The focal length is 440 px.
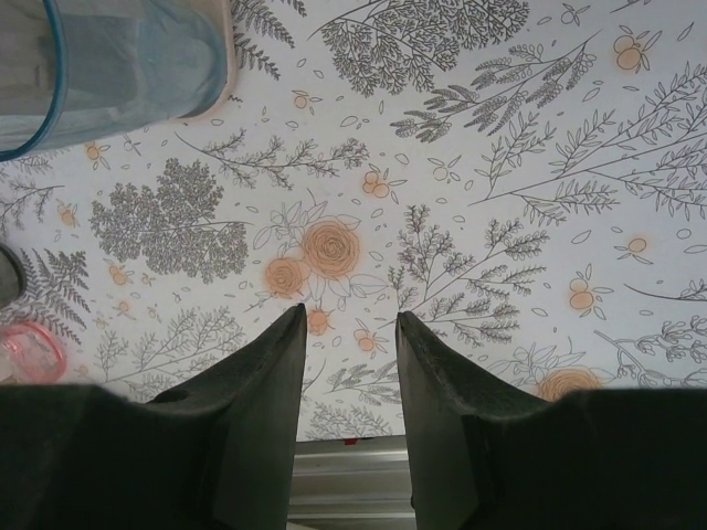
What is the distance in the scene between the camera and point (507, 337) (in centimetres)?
27.6

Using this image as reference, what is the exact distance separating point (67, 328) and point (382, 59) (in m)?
0.340

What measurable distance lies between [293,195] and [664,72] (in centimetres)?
21.1

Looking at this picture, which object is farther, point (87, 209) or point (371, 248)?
point (87, 209)

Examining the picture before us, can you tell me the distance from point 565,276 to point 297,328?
0.629 feet

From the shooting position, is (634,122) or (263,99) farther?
(263,99)

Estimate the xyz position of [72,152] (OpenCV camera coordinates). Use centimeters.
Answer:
(-20.6, -8.0, 31.3)

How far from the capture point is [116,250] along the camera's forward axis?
33.1cm

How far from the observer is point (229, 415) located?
2.39 inches

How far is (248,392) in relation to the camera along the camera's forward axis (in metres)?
0.077

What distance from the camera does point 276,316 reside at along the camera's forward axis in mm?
314

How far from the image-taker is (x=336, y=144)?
26.4 centimetres

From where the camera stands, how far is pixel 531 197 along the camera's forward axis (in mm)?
246

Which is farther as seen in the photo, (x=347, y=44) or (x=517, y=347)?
(x=517, y=347)

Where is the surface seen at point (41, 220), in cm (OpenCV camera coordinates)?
(-24.9, -3.4, 34.0)

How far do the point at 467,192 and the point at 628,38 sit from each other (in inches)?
4.18

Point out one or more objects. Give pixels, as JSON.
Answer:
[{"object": "blue glass", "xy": [112, 56]}]

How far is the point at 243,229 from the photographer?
298mm
